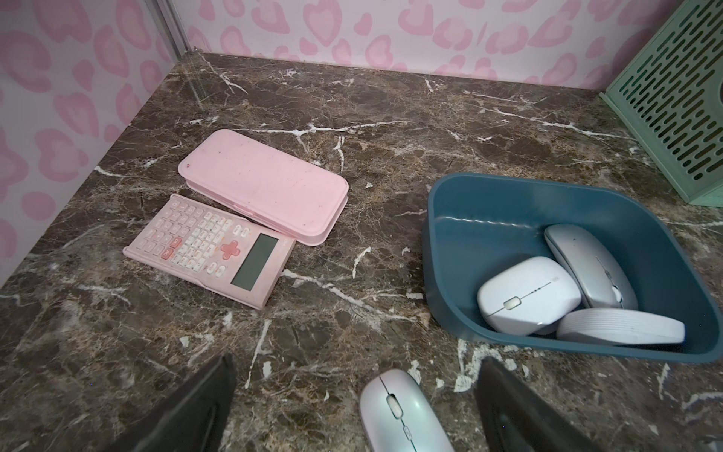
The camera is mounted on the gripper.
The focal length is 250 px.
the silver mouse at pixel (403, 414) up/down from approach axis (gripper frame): down by 0.127 m
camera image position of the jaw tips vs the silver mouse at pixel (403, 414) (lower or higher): higher
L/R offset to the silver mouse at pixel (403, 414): right by 0.040 m
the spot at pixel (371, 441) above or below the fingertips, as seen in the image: below
